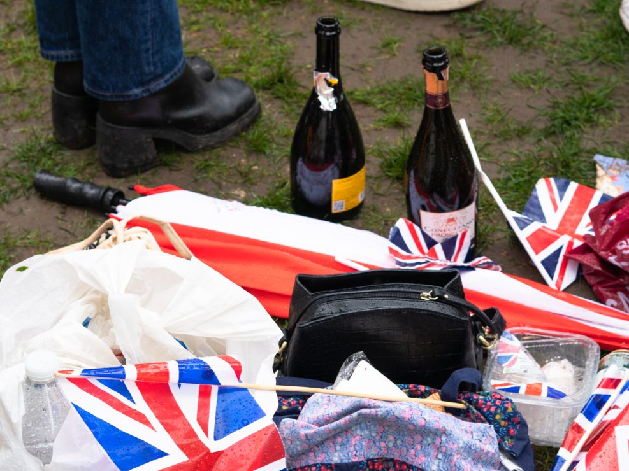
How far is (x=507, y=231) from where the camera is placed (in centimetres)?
286

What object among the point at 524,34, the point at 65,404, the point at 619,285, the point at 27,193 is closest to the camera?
the point at 65,404

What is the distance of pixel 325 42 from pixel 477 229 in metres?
0.69

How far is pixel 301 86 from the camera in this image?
138 inches

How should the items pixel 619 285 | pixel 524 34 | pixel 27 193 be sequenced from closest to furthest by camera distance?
pixel 619 285 < pixel 27 193 < pixel 524 34

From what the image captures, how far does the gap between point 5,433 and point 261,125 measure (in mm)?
1648

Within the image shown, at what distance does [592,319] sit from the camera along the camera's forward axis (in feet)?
7.84

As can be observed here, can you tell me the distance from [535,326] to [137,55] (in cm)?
133

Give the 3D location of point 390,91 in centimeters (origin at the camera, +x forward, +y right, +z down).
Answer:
(344, 26, -48)

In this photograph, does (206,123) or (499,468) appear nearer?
(499,468)

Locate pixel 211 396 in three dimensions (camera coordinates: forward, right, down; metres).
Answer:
(1.91, -0.19, 0.30)

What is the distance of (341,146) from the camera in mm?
2789

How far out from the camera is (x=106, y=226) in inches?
93.2

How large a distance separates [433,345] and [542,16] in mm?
2092

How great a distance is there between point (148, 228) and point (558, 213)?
1115mm

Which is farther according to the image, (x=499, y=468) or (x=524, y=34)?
(x=524, y=34)

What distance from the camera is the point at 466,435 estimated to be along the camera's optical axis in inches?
77.1

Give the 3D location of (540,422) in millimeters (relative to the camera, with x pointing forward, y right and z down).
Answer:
(2179, 482, 400)

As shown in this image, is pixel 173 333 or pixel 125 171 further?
pixel 125 171

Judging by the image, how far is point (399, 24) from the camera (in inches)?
150

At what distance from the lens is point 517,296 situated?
2453mm

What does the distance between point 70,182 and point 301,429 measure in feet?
4.42

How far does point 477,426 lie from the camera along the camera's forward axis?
6.49ft
